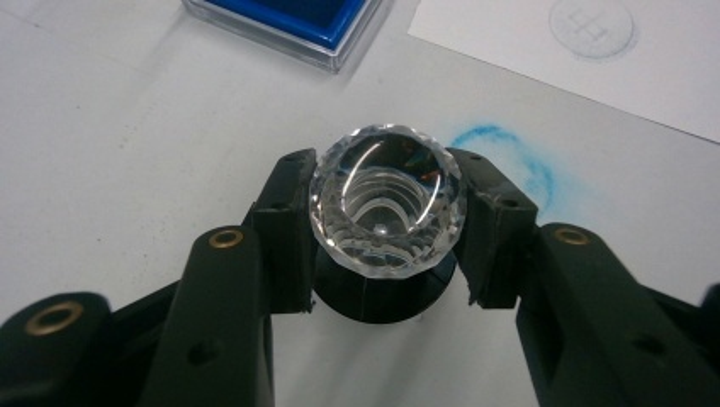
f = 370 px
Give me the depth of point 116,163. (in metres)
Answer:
0.163 metres.
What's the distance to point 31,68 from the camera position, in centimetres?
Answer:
18.0 centimetres.
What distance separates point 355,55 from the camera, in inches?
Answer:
7.0 inches.
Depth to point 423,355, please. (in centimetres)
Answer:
13.7 centimetres.
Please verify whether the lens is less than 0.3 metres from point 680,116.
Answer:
Yes.
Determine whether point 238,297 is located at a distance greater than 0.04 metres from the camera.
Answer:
Yes.
